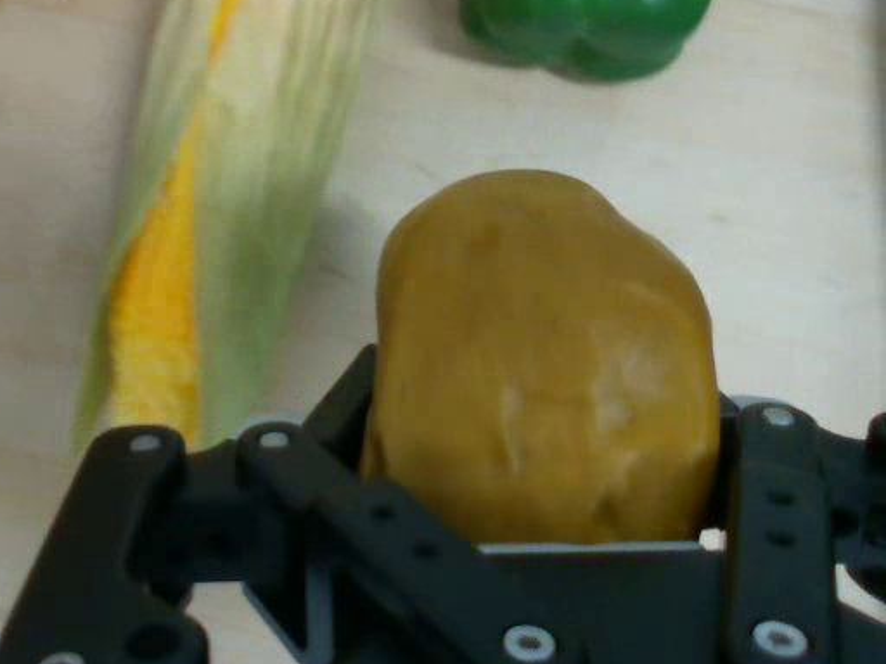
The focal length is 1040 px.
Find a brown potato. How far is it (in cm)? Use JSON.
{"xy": [542, 360], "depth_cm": 14.8}
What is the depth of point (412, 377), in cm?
15.3
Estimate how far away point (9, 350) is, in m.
0.284
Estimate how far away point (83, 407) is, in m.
0.246
